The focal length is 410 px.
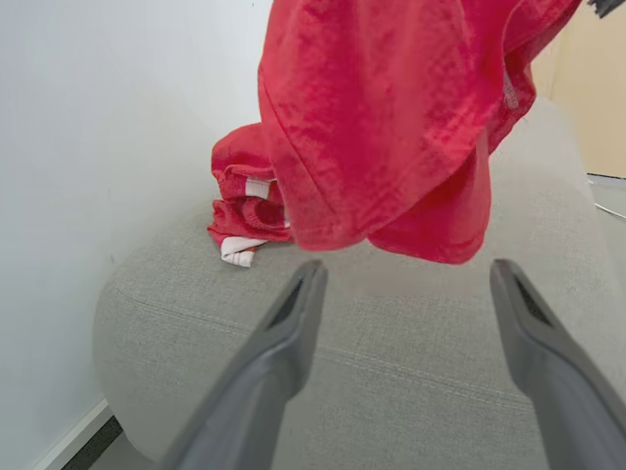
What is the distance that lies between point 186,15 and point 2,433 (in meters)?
0.588

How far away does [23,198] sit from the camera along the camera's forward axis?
493mm

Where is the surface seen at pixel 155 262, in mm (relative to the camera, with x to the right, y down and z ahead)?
(-158, 29, 452)

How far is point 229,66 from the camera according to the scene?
745 millimetres

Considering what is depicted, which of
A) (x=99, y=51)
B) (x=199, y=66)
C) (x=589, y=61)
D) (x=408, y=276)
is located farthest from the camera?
(x=589, y=61)

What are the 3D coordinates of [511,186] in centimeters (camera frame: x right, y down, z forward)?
(26.8, -6.7, 51.0)

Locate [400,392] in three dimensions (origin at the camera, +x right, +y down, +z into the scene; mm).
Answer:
(70, 128, 318)

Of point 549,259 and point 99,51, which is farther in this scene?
point 99,51

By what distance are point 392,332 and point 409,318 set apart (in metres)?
0.020

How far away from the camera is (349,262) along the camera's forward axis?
1.310 ft

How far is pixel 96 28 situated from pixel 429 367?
53.7 cm

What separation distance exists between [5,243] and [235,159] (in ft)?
0.883

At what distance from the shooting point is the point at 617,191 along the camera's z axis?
127.1 cm

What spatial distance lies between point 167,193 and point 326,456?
471mm

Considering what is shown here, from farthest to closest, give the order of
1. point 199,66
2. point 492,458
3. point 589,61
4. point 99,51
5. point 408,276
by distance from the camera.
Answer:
point 589,61 > point 199,66 > point 99,51 > point 408,276 > point 492,458

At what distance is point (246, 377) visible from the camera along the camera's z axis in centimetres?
7.6

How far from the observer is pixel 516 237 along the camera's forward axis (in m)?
0.413

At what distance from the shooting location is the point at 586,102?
127.2 centimetres

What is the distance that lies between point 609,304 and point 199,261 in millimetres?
402

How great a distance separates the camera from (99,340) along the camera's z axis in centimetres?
45.5

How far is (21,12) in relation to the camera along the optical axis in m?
0.456

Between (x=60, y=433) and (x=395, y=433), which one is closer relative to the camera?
(x=395, y=433)

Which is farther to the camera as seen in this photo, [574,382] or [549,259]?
[549,259]
